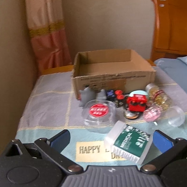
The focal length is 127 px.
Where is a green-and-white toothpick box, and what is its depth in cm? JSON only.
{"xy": [130, 144], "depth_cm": 22.1}
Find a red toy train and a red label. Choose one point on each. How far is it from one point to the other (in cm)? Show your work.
Red toy train: at (136, 102), depth ≈ 31.2 cm
Red label: at (99, 113), depth ≈ 28.5 cm
Offset in the image plane ≈ 9.4 cm
Depth offset = 31.2 − 28.5 = 2.7 cm
Distance = √(offset in the image plane² + depth offset²) = √(9.4² + 2.7²) = 9.8 cm
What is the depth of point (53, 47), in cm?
68.9
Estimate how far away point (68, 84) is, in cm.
44.1
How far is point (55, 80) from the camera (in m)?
0.463
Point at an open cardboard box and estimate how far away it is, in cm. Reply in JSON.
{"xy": [113, 78], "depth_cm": 35.5}
